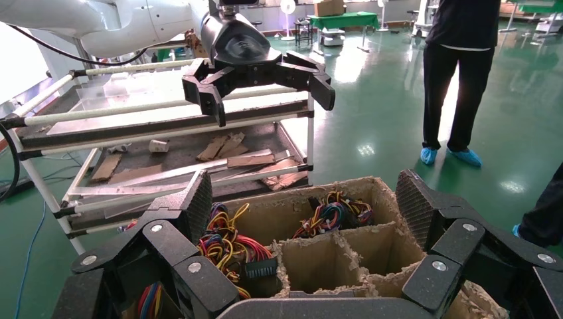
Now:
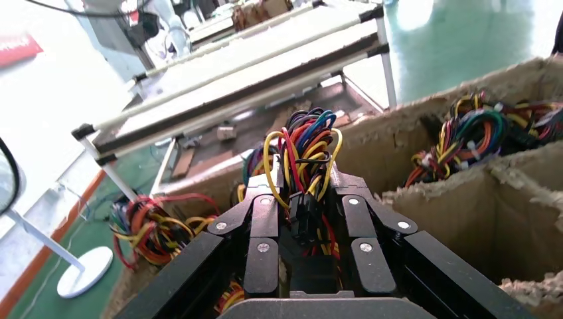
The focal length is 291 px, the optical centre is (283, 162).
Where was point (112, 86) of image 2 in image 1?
[26, 60]
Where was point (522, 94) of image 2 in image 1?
[363, 194]
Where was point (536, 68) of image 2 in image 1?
[370, 181]
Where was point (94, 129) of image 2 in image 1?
[25, 124]
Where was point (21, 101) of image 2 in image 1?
out of view
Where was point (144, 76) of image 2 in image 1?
[83, 73]
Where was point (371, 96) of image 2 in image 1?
[295, 144]
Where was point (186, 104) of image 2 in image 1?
[131, 118]
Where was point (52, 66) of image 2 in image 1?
out of view
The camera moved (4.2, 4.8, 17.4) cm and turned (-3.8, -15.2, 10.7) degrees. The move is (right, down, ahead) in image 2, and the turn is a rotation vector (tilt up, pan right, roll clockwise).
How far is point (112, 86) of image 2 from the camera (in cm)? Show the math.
Same point in image 1: (26, 60)
Lens distortion: small
Without the rotation = (26, 60) rotated by (3.8, 15.2, -10.7) degrees = (123, 93)
Disparity in x = 123 - 112 = 11 px
Pixels from centre = 123 - 283 = -160 px
Depth = (focal length × move right - pixels from centre × move ahead) / disparity = (291 × 4.2 - (-160) × 17.4) / 11 = (1222.2 - (-2784)) / 11 = 4006.2 / 11 = 364.2 cm
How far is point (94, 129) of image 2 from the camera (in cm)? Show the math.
Same point in image 1: (25, 124)
Lens distortion: small
Without the rotation = (25, 124) rotated by (3.8, 15.2, -10.7) degrees = (134, 147)
Disparity in x = 134 - 94 = 40 px
Pixels from centre = 134 - 283 = -149 px
Depth = (focal length × move right - pixels from centre × move ahead) / disparity = (291 × 4.2 - (-149) × 17.4) / 40 = (1222.2 - (-2592.6)) / 40 = 3814.8 / 40 = 95.4 cm
